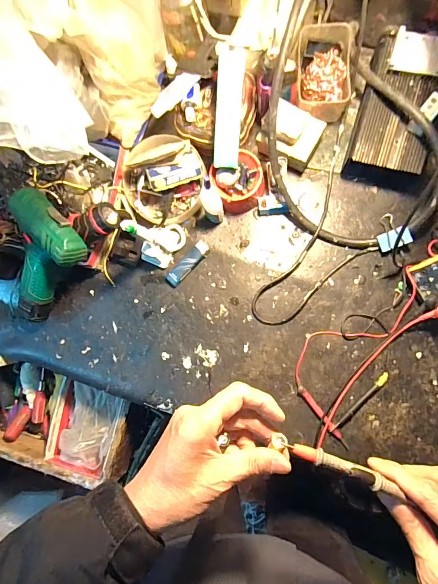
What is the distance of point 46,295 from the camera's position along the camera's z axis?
51.9 cm

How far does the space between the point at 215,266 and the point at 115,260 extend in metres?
0.164

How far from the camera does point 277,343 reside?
528 mm

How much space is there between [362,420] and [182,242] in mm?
387

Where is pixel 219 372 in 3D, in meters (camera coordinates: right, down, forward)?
(0.001, 0.125, 0.535)

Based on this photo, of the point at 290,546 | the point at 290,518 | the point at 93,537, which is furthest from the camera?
the point at 290,518

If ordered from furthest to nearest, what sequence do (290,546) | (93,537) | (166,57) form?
(166,57) → (290,546) → (93,537)

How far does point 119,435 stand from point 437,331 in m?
0.551

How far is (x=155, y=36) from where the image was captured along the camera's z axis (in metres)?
0.493

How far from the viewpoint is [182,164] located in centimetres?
51.3

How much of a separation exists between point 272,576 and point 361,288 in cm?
39.1

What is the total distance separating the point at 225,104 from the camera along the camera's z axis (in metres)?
0.469

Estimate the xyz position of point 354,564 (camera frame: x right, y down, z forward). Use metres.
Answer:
(0.214, 0.430, 0.542)

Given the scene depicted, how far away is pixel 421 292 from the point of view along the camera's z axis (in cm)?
49.1

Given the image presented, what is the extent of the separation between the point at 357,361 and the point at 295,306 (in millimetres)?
122

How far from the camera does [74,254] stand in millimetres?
468

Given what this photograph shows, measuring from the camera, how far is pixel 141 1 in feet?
1.486

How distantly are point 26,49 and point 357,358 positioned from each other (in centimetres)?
56.1

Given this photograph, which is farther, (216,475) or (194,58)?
(194,58)

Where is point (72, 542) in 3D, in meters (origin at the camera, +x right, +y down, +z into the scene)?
(-0.110, 0.187, 0.257)

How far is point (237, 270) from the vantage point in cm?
54.5

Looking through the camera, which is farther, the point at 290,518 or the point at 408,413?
the point at 290,518

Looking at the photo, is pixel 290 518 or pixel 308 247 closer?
pixel 308 247
